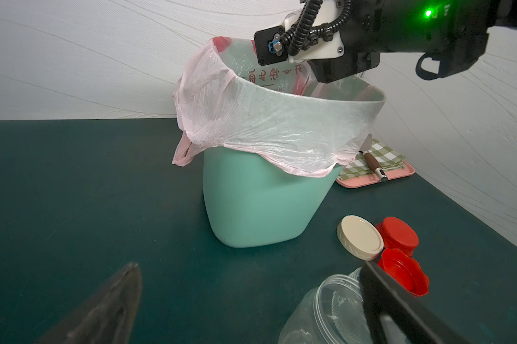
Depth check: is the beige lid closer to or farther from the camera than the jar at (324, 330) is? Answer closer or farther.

farther

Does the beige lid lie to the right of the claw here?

yes

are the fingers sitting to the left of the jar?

yes

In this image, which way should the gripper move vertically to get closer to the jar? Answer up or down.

down

